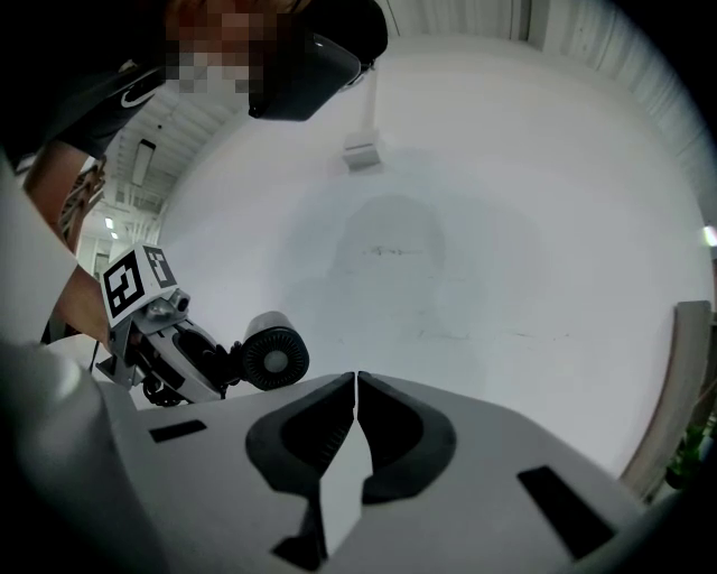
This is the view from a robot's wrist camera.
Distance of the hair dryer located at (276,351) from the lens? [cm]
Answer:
~14.9 centimeters.
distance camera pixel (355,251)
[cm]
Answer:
~31.6 centimeters.
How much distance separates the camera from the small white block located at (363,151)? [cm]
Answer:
~28.8 centimeters.
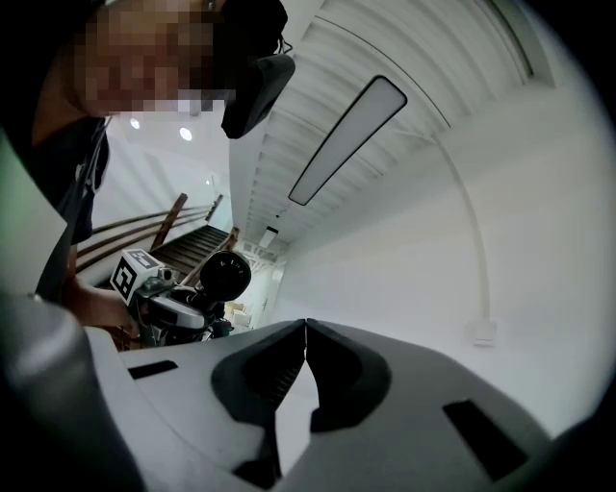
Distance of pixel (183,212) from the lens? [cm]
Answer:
~279.1 centimeters.
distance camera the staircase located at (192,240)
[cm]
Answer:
~284.2 centimeters.
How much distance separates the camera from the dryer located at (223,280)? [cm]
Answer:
~19.4 centimeters.
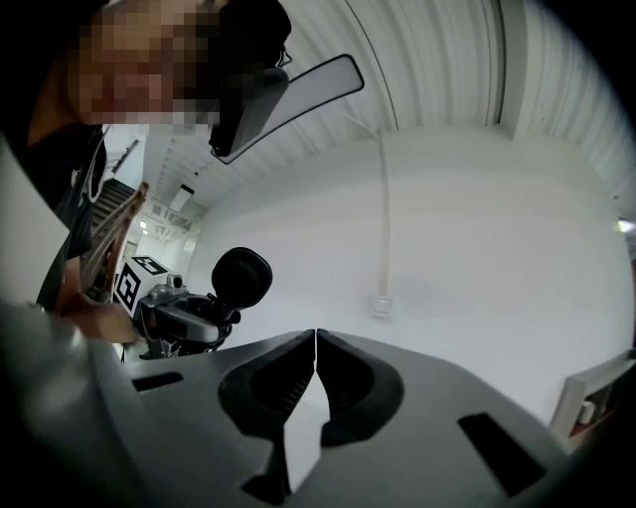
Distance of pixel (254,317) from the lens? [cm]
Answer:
~84.7 centimeters.
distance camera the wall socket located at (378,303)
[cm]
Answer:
~53.2 centimeters.
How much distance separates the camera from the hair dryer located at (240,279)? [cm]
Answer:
~16.3 centimeters.
